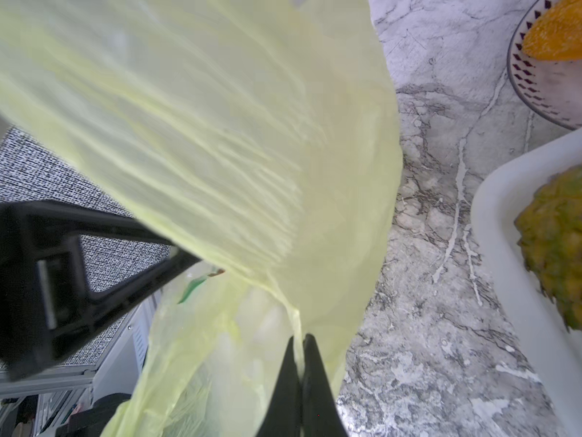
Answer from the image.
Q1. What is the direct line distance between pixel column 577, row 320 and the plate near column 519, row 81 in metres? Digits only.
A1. 0.221

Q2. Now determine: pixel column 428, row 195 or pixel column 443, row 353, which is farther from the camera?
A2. pixel column 428, row 195

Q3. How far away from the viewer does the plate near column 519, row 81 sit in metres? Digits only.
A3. 0.228

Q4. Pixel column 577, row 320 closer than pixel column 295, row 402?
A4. no

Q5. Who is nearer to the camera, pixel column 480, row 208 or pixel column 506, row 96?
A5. pixel column 480, row 208

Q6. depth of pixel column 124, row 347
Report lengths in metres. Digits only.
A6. 0.581

